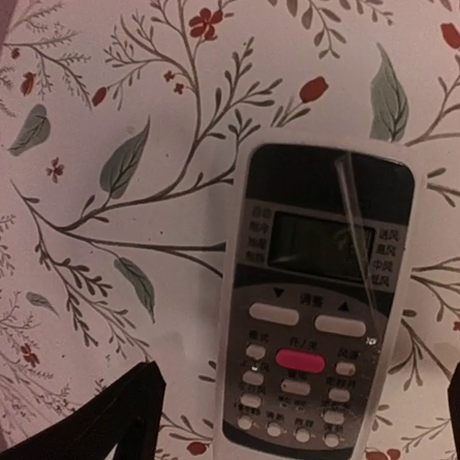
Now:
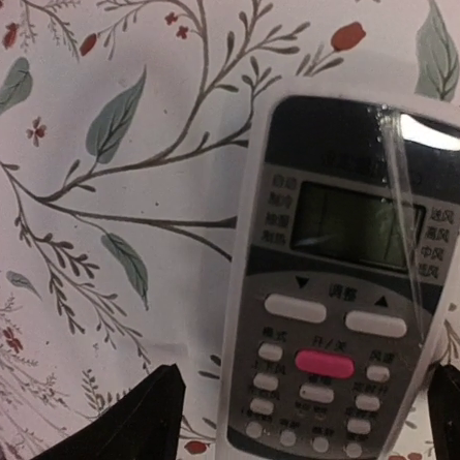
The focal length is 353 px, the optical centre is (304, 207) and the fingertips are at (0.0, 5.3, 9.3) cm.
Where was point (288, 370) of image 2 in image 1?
[271, 367]
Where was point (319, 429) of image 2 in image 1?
[301, 421]
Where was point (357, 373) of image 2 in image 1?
[328, 368]
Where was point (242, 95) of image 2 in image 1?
[229, 142]
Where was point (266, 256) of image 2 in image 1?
[249, 272]
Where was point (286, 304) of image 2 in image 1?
[267, 310]
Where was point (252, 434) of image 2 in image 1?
[244, 426]
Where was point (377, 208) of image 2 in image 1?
[335, 231]
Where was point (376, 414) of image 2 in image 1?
[348, 405]
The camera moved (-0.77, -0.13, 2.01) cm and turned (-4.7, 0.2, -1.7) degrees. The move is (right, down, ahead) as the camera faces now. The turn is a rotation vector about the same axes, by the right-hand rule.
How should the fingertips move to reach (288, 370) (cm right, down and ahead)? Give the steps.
Match in image 1: (271, 367)
Lens distortion: significant, but it mostly cancels in the depth
With the camera's turn undone = (271, 367) rotated by (4.7, -0.2, 1.7) degrees = (267, 332)
Shift in y = 332 - 370 = -38 px
Pixels from centre = 332 - 207 = 125 px
Depth = (focal length · move down - pixels from centre · move ahead) / shift = (353 · (-0.13) - 125 · 2.01) / (-38) = (-45.89 - 251.25) / (-38) = -297.14 / (-38) = 7.8 cm
Right of the camera ≈ -0.4 cm
Down from the camera ≈ 3.9 cm
Offset = (right, down, depth) - fingertips = (-0.4, 3.9, 7.8) - (0.0, 5.3, 9.3) = (-0.4, -1.4, -1.5) cm
Between the fingers? no
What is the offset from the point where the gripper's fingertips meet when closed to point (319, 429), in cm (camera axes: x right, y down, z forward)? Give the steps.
Match in image 1: (301, 421)
Lens distortion: significant, but it mostly cancels in the depth
With the camera's turn undone = (301, 421) rotated by (4.7, -0.2, 1.7) degrees = (294, 383)
Shift in y = 383 - 429 = -46 px
Pixels from centre = 383 - 207 = 176 px
Depth = (focal length · move down - pixels from centre · move ahead) / shift = (353 · (-0.13) - 176 · 2.01) / (-46) = (-45.89 - 353.76) / (-46) = -399.65 / (-46) = 8.7 cm
Right of the camera ≈ 0.4 cm
Down from the camera ≈ 6.3 cm
Offset = (right, down, depth) - fingertips = (0.4, 6.3, 8.7) - (0.0, 5.3, 9.3) = (0.4, 1.0, -0.6) cm
Between the fingers? yes
